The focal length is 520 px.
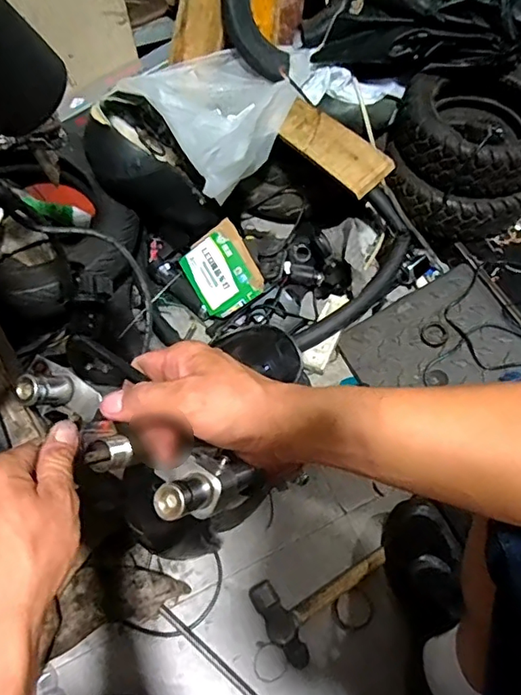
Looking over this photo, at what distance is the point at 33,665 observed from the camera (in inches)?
11.05

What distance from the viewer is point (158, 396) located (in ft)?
1.08

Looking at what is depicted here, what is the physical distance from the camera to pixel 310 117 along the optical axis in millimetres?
823

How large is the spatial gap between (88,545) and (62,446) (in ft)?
1.31

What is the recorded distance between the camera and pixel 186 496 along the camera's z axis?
1.246 feet

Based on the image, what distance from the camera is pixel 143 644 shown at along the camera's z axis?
27.16 inches

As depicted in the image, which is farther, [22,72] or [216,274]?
[216,274]

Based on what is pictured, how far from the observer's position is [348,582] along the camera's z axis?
0.71 m

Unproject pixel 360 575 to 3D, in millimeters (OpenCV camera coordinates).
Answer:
(137, 312, 715)

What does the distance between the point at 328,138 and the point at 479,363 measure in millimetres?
417

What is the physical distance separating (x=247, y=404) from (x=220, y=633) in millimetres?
506

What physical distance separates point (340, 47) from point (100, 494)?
2.629ft

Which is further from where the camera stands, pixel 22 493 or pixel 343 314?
pixel 343 314

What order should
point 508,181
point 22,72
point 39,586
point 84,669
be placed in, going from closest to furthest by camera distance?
point 22,72, point 39,586, point 84,669, point 508,181

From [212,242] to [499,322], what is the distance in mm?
484

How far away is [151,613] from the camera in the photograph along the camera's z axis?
701 millimetres

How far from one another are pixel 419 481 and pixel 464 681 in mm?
378

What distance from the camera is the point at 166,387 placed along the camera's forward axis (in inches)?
13.11

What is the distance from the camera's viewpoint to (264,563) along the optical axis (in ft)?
2.40

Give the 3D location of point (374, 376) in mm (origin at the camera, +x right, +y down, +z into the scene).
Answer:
(187, 47, 856)

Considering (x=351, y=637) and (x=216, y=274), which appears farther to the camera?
(x=216, y=274)

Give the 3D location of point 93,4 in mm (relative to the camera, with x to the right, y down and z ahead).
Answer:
(-272, -558, 850)

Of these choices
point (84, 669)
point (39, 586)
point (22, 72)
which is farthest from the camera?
point (84, 669)
